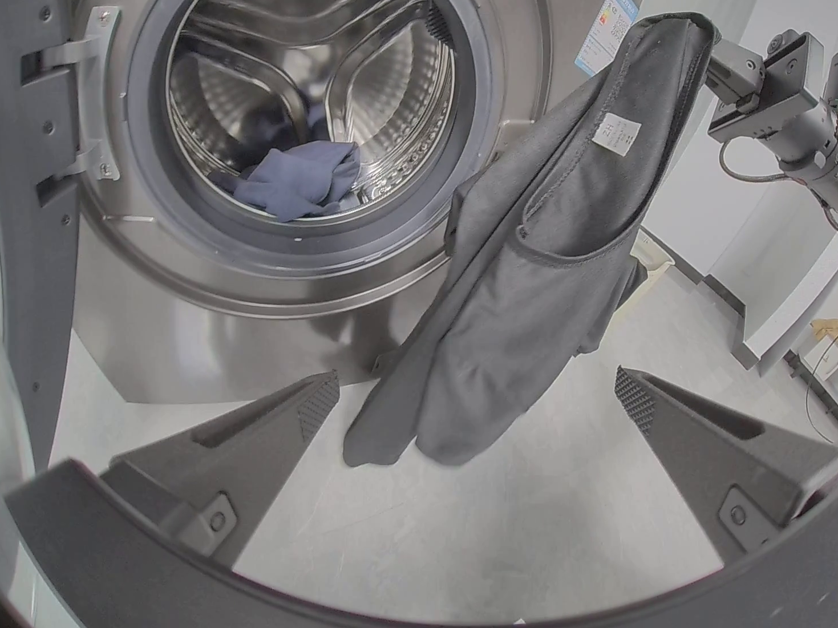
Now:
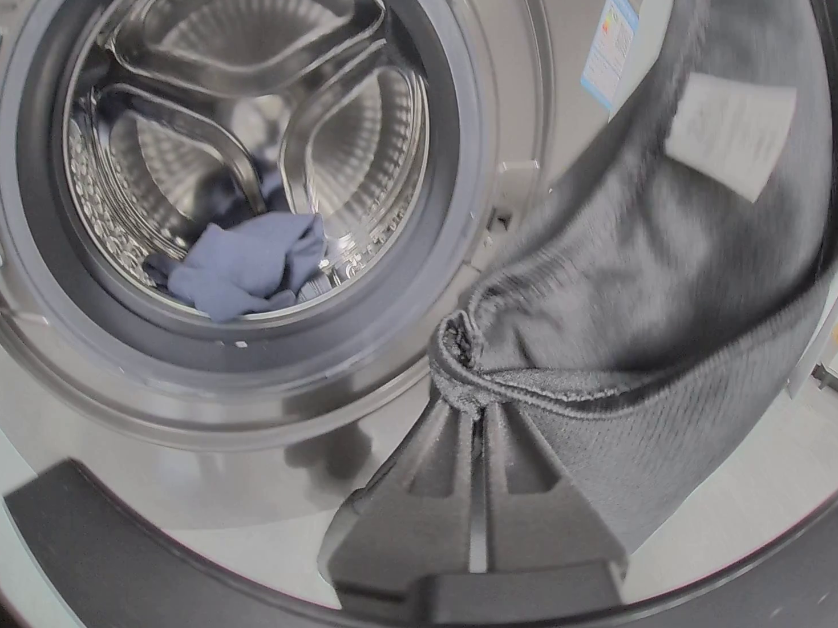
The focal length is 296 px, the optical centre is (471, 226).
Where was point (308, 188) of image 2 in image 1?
[347, 120]
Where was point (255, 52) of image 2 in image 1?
[305, 5]
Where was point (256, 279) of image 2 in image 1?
[311, 191]
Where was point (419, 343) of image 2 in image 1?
[428, 249]
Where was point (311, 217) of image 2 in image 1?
[350, 145]
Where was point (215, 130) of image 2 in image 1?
[270, 70]
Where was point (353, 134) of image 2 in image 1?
[384, 74]
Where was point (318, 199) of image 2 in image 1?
[353, 130]
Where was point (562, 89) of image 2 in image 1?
[558, 69]
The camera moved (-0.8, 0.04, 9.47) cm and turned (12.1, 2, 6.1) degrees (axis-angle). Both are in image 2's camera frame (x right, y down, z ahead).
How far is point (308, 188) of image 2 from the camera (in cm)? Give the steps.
In image 1: (347, 120)
Lens distortion: too large to triangulate
Estimated depth ~ 40.8 cm
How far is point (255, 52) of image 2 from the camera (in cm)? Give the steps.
In image 1: (305, 5)
Lens distortion: too large to triangulate
Estimated depth ~ 29.4 cm
